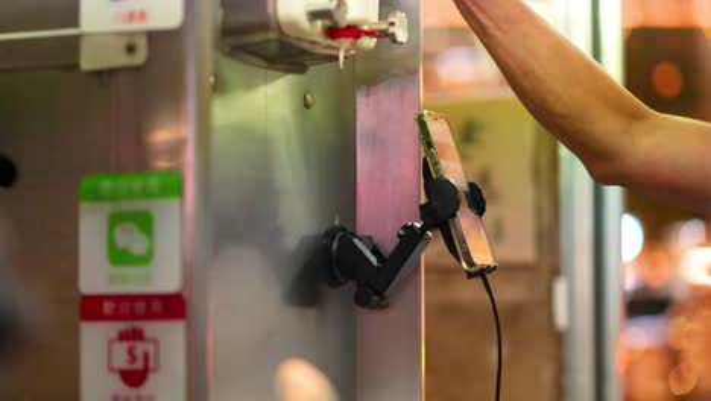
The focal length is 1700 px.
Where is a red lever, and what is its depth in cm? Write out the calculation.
Location: (351, 32)
Opposite edges: (327, 32), (377, 32)
Size in the image = 377 - 327 = 50 px
Physical size: about 4.5 cm
Depth = focal length * physical size / size in the image = 1700 * 4.5 / 50 = 153.0 cm
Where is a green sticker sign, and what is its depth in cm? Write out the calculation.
Location: (131, 233)
Opposite edges: (123, 292), (137, 173)
Size in the image = sqrt((137 - 123)^2 + (292 - 173)^2) = 120 px
Physical size: about 10.2 cm
Depth = focal length * physical size / size in the image = 1700 * 10.2 / 120 = 144.5 cm
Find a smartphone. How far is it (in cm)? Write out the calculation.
Location: (455, 172)
Opposite edges: (427, 111), (480, 272)
Size in the image = sqrt((480 - 427)^2 + (272 - 111)^2) = 169 px
Physical size: about 16.1 cm
Depth = focal length * physical size / size in the image = 1700 * 16.1 / 169 = 162.0 cm
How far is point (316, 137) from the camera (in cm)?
164.5
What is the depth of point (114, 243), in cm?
146.3
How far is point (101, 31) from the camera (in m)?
1.465
